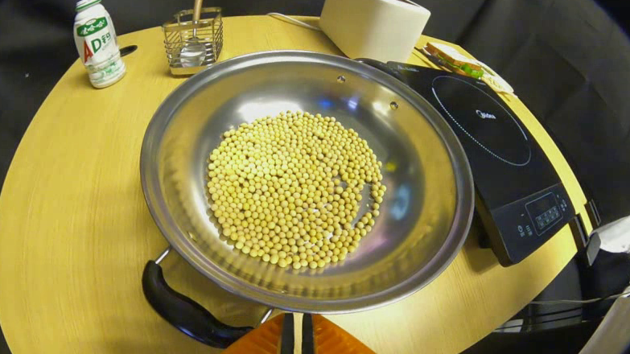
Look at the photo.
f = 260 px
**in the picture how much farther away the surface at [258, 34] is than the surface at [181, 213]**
287 mm.

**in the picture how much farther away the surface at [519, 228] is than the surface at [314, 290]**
55 mm.

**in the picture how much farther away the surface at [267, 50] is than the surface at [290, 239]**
208 mm.

